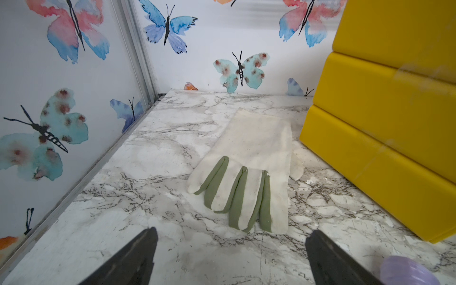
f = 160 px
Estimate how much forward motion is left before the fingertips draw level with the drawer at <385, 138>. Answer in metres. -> 0.117 m
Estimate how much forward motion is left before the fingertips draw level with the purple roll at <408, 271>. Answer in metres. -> 0.017 m
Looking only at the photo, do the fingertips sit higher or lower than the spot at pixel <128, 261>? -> higher
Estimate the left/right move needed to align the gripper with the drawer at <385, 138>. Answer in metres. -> right 0.191 m
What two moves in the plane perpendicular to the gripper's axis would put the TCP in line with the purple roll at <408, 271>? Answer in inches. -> right 6.3 in, then down 2.8 in
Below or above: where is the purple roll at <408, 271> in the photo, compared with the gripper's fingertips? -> below
